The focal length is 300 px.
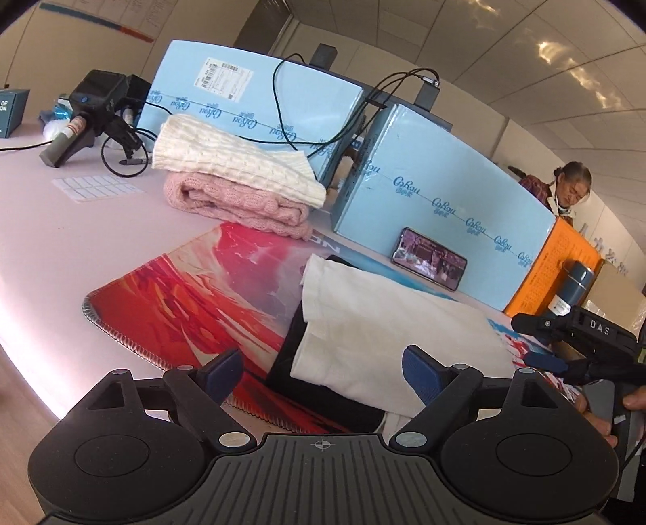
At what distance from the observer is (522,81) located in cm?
222.4

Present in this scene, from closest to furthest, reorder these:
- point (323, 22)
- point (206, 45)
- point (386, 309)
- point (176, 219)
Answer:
point (386, 309)
point (176, 219)
point (206, 45)
point (323, 22)

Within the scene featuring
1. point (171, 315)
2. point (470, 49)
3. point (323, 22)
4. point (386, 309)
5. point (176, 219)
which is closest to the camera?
point (171, 315)

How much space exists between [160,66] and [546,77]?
3239mm

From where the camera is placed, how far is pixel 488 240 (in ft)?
1.933

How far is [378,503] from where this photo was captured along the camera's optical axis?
0.137 ft

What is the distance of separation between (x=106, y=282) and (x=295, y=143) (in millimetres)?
444

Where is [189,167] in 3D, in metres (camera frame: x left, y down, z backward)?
(0.163, -0.134, -0.320)

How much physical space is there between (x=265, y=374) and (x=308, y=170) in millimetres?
344

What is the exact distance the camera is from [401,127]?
497mm

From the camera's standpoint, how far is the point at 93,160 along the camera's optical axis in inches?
14.42

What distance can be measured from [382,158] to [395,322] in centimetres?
36.5

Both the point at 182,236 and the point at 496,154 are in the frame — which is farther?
the point at 496,154

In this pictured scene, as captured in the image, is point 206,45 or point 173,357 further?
point 206,45

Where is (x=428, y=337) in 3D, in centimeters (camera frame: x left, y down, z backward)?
(-9.4, 5.4, -25.9)

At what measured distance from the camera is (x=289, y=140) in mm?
535

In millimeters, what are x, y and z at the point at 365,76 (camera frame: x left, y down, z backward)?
(-570, -2858, -3546)

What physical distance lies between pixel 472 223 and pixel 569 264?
0.330m

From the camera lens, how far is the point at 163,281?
0.211 m

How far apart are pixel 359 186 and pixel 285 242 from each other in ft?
0.713

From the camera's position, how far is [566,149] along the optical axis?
2915 mm

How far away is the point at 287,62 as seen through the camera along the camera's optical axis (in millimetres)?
479

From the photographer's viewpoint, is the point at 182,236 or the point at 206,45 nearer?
the point at 182,236
